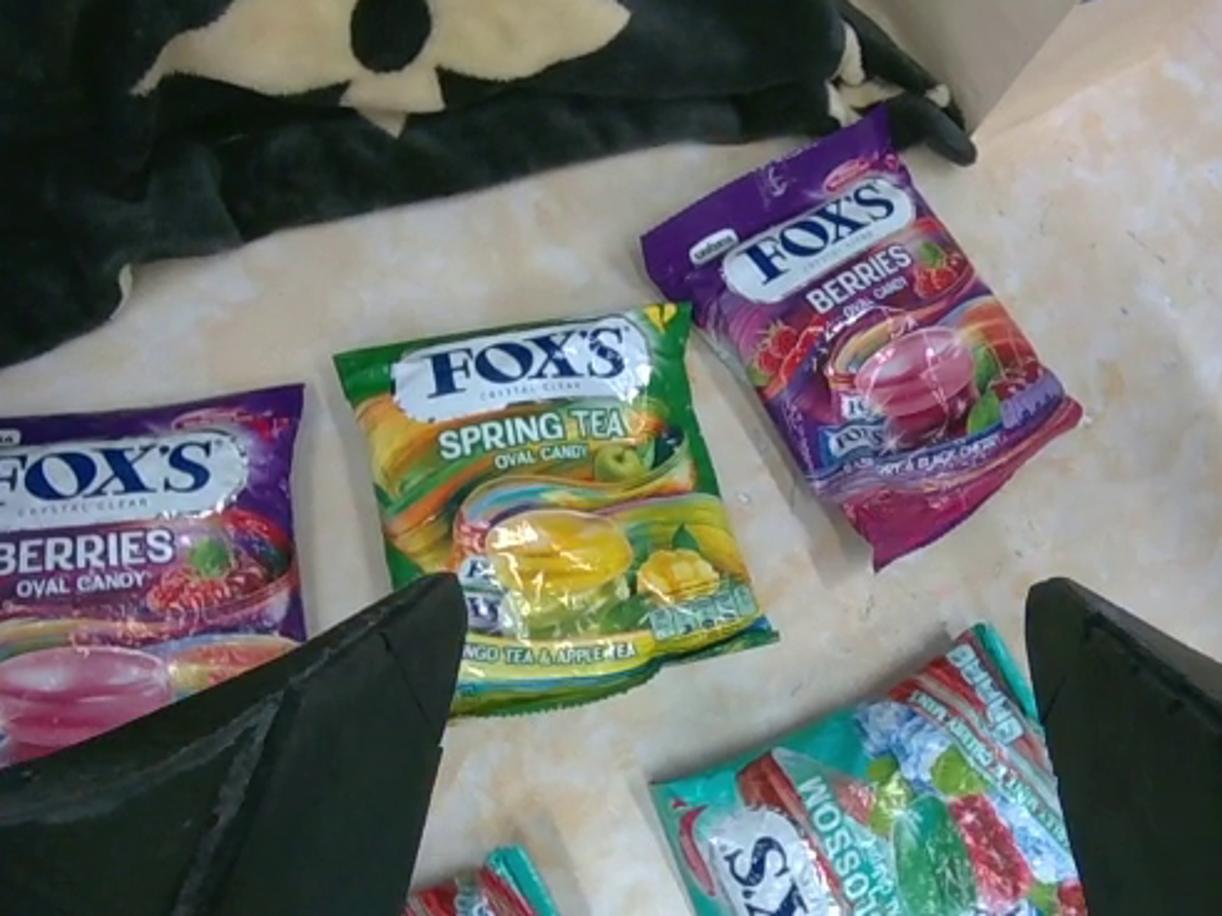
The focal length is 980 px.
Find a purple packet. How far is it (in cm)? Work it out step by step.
Pixel: (907, 392)
Endpoints: (752, 173), (974, 506)
Apparent size = sqrt((974 - 752)^2 + (506 - 173)^2) = 400 px
Real size ≈ 17.1 cm
Depth = focal length * real size / apparent size = 980 * 17.1 / 400 = 41.9 cm
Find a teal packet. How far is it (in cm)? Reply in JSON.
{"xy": [879, 864], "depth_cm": 34.5}
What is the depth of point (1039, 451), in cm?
43.7
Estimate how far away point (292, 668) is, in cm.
10.7
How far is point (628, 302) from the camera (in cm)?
41.1
